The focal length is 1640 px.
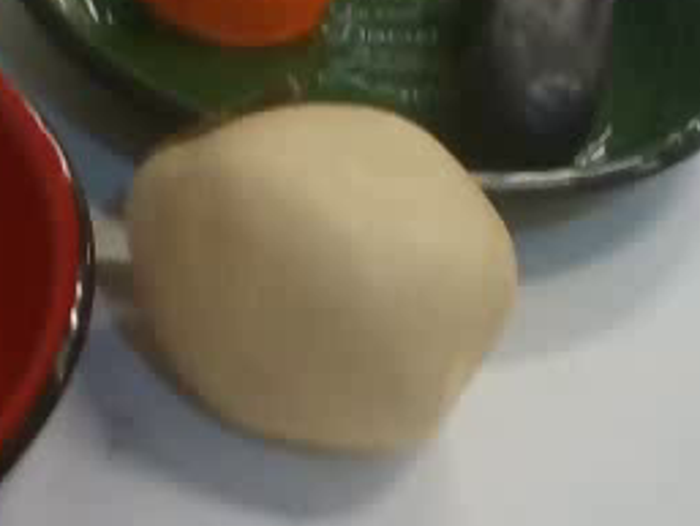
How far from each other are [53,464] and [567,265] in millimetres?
160

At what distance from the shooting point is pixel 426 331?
1.129ft

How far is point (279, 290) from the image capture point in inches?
13.46

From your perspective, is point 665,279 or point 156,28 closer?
point 665,279

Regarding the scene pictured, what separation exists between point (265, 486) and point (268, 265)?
5.5 centimetres

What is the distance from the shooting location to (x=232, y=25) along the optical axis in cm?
49.3

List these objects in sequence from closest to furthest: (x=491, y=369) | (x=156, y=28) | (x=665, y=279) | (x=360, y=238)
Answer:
1. (x=360, y=238)
2. (x=491, y=369)
3. (x=665, y=279)
4. (x=156, y=28)

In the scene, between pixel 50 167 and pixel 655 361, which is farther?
pixel 655 361

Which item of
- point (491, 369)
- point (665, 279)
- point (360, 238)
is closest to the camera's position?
point (360, 238)

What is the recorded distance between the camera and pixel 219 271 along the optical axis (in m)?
0.348

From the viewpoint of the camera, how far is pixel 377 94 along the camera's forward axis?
493 millimetres

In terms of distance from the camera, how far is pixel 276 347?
0.346 meters

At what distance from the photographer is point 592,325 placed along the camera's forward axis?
17.00 inches

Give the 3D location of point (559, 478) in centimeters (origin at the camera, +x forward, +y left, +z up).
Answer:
(38.6, -4.9, -5.1)

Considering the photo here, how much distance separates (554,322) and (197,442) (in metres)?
0.108

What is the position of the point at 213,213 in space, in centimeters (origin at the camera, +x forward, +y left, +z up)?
(34.7, 2.9, 1.0)

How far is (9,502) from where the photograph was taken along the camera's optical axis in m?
0.349

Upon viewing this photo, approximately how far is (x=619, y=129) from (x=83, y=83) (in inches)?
6.22

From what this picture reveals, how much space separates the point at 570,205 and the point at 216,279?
154 millimetres

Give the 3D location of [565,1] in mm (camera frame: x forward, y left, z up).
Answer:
(473, -62, 75)

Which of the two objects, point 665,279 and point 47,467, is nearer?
point 47,467

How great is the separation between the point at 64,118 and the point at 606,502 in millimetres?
184

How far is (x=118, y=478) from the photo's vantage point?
0.360m
